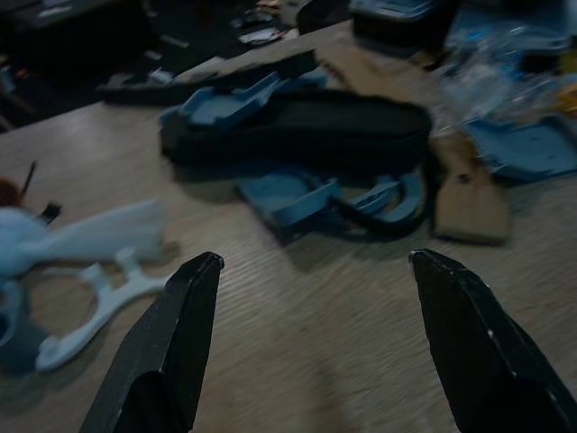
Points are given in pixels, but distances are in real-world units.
Distance (the point at (115,393), the point at (490,353)): 6.8 centimeters
depth reading for the point at (115,393): 5.8 centimeters
shallower of the point at (558,244) and the point at (133,139): the point at (558,244)
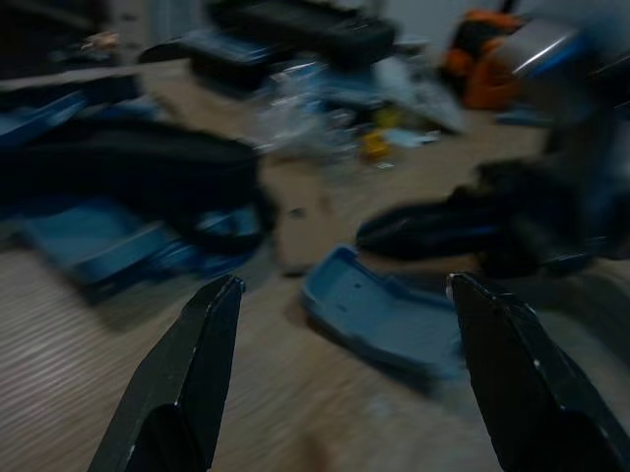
Distance (the point at (428,190), the point at (276,385)): 22.1 centimeters
depth reading for the point at (428,190): 33.7 centimeters
shallower of the point at (155,409) and the point at (276,385): the point at (155,409)
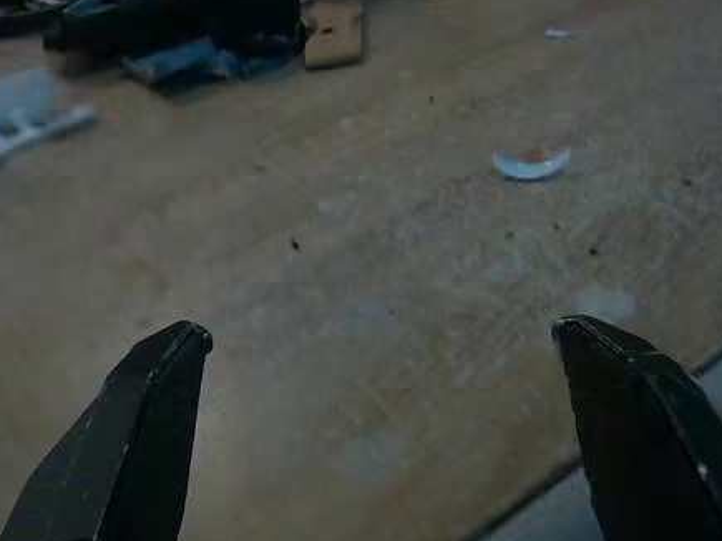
Distance (the point at (719,143), the point at (70,128)): 41.1 centimeters
depth reading for the point at (359,133): 39.8 centimeters
shallower of the point at (545,264) and the point at (719,143): the point at (545,264)
